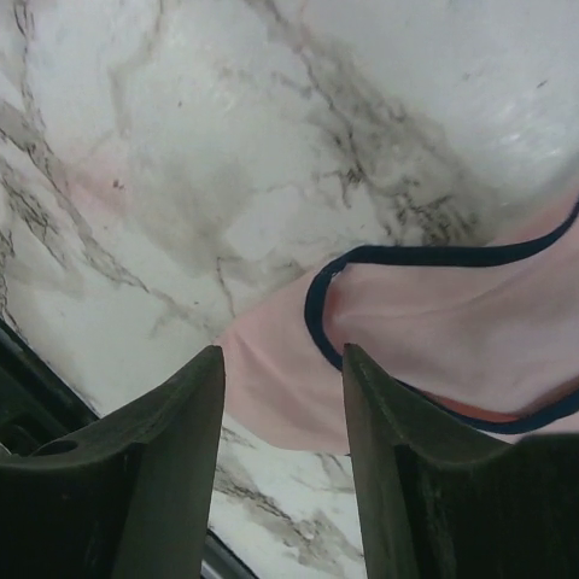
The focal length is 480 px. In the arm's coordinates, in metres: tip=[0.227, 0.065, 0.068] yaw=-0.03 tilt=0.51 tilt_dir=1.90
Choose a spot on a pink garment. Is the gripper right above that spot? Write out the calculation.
Pink garment: pixel (548, 328)
Going straight down, the gripper lands at: (310, 292)
Gap right in the picture ≈ 0.094 m
Gap up in the picture ≈ -0.011 m
Picture right, in the arm's axes = (cos(yaw), sin(yaw)) = (cos(-0.03), sin(-0.03)) = (1.000, -0.030)
Picture up, in the arm's axes = (-sin(yaw), cos(yaw)) = (0.030, 1.000)
Move = gap right × picture right + gap up × picture up = 0.094 × (1.000, -0.030) + (-0.011) × (0.030, 1.000) = (0.094, -0.014) m
Goal = tip + move = (0.227, 0.065) + (0.094, -0.014) = (0.321, 0.051) m
Length of the move = √(0.094² + (-0.014)²) = 0.095 m
Lined up (within 0.02 m)? 0.095 ≥ 0.02, so no
